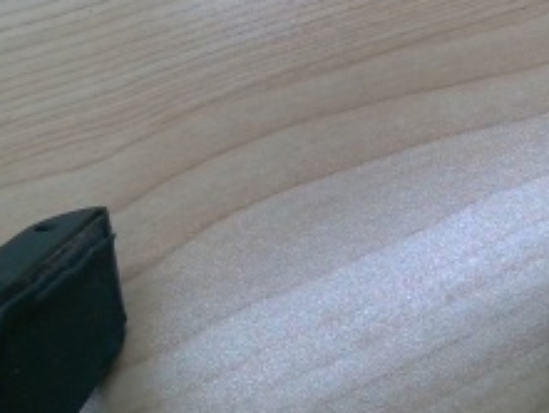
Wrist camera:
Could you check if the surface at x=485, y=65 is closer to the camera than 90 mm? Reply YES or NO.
NO
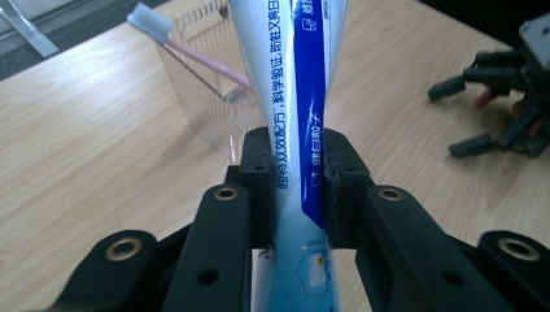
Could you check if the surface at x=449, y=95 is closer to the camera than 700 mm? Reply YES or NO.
YES
